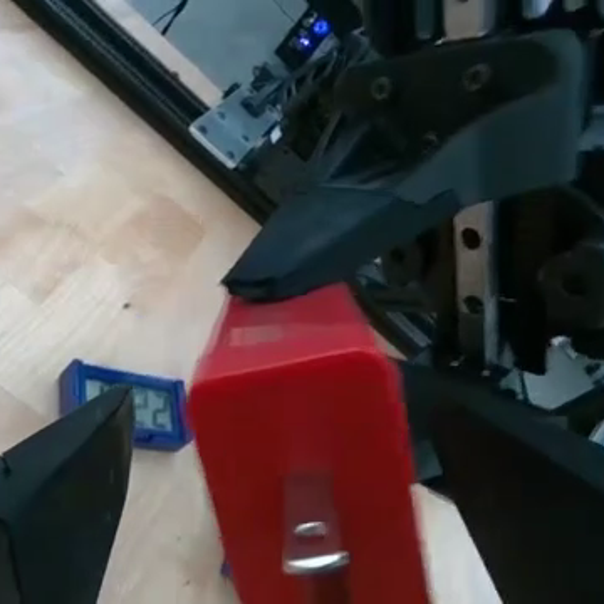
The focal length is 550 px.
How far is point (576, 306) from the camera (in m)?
0.137
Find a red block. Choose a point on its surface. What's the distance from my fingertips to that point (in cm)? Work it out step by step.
Where the fingertips would meet: pixel (281, 402), depth ≈ 11.0 cm
Red block: pixel (296, 395), depth ≈ 7.0 cm
Forward = object depth − fingertip depth = 7.0 − 11.0 = -4.0 cm
Right of the fingertips ≈ -0.2 cm
Down from the fingertips ≈ -0.8 cm
Total distance = √(forward² + right² + down²) = √((-4.0)² + (-0.2)² + (-0.8)²) = 4.1 cm
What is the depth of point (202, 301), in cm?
35.7
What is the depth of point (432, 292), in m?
0.168
